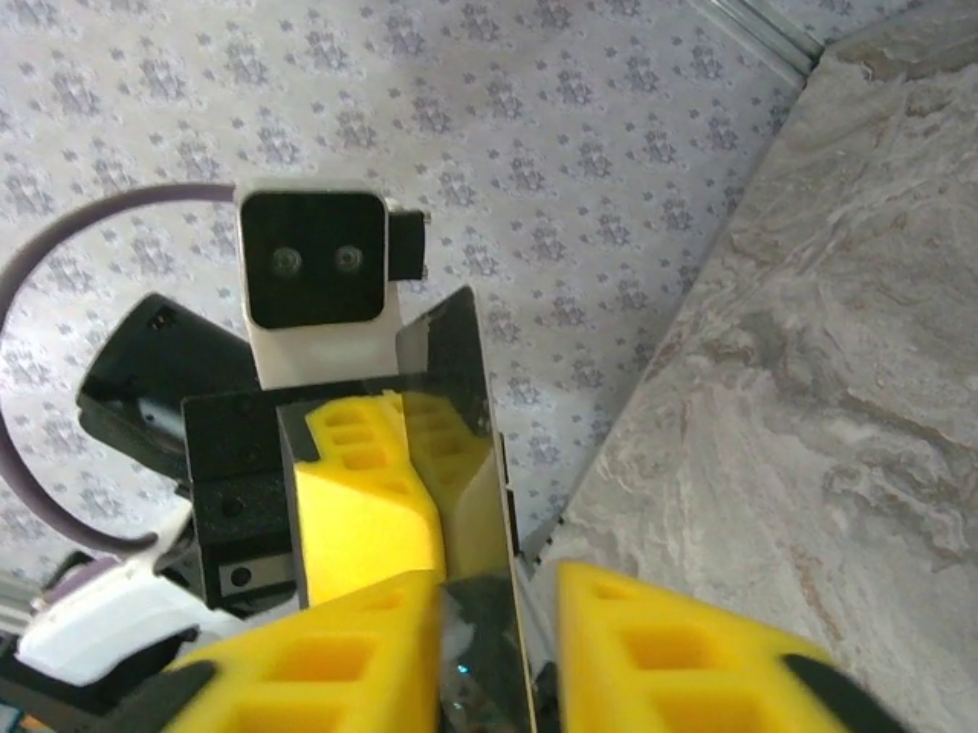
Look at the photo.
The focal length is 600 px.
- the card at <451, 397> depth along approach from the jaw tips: 2.4 centimeters
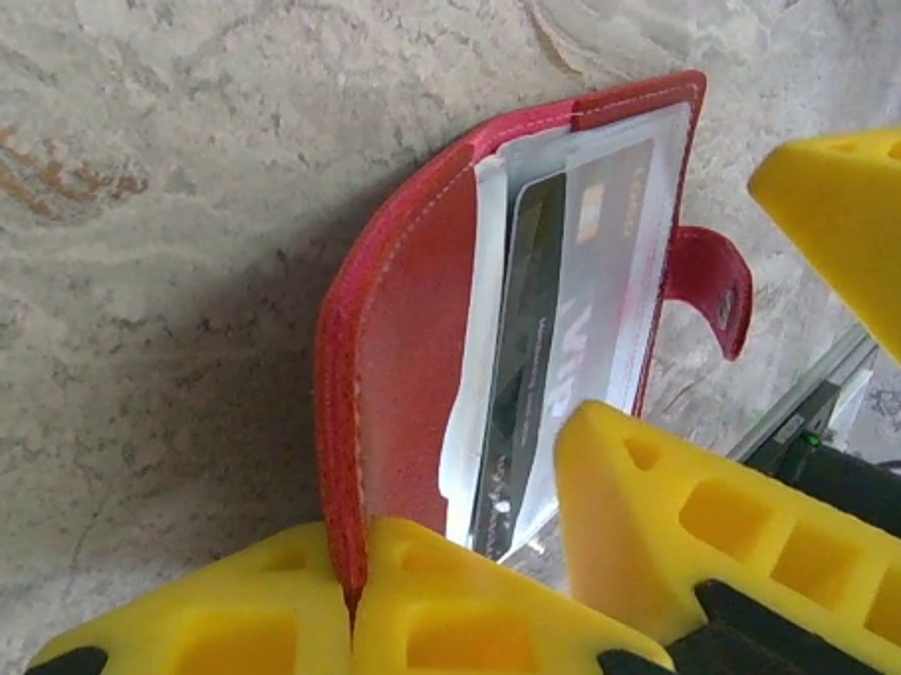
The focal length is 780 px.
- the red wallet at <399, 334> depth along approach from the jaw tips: 2.2 centimeters
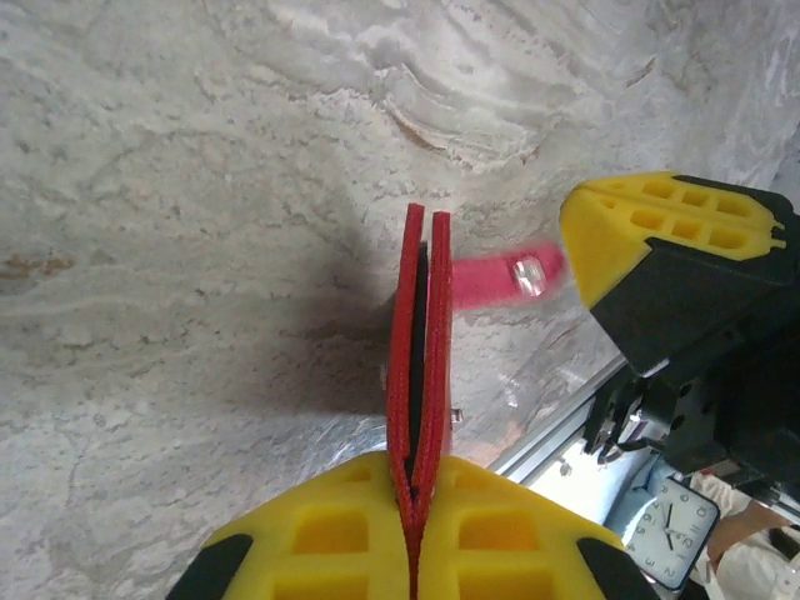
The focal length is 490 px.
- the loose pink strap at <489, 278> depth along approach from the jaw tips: 9.8 centimeters
